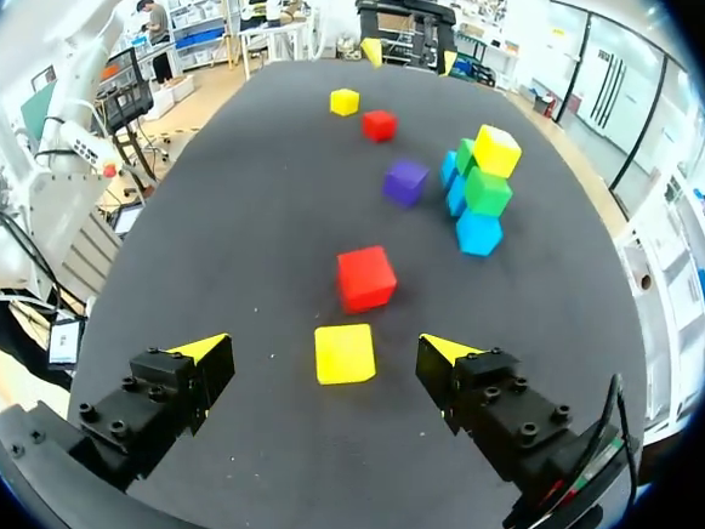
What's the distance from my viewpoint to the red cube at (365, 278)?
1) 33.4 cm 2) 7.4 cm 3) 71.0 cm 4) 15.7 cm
4)

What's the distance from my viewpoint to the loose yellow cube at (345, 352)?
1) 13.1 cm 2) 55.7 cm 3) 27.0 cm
1)

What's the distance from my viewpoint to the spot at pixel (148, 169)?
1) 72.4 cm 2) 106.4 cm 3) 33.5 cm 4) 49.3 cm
2)

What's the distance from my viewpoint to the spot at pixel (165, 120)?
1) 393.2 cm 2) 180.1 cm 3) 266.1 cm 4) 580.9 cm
2)

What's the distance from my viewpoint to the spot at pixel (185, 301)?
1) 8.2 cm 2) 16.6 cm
2)

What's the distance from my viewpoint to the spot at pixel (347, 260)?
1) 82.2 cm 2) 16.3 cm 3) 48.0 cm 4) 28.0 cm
2)

